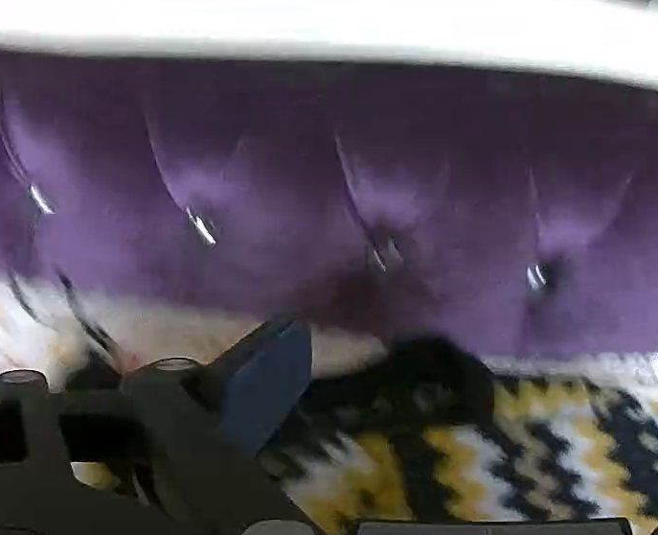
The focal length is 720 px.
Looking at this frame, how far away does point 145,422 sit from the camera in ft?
0.29

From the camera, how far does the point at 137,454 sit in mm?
89

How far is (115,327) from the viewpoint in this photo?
33.1cm

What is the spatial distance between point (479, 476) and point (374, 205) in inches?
5.69

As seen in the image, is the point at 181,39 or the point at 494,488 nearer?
the point at 494,488

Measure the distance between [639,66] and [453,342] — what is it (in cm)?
18.1

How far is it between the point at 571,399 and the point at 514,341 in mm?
52

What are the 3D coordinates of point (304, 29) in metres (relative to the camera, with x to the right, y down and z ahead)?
(-0.015, -0.118, 0.348)

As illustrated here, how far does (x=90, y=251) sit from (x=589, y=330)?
27.2 cm

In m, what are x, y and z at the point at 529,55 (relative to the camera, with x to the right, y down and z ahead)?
(0.103, -0.111, 0.352)

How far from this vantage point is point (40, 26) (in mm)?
344

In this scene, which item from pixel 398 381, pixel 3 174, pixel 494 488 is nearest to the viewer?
pixel 494 488

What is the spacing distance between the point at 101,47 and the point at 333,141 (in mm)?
132

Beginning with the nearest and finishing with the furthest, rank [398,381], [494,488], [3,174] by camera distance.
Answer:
1. [494,488]
2. [398,381]
3. [3,174]

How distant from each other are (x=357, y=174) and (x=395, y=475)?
5.84 inches

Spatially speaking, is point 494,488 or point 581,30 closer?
point 494,488

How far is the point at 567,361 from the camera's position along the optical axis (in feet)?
1.14

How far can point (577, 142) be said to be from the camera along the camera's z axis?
341mm

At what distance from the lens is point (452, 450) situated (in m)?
0.28

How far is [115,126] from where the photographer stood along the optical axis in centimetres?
35.1

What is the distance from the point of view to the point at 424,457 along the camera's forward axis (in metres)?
0.28

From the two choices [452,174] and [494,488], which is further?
[452,174]

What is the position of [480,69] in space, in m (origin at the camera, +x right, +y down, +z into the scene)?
(0.073, -0.097, 0.337)
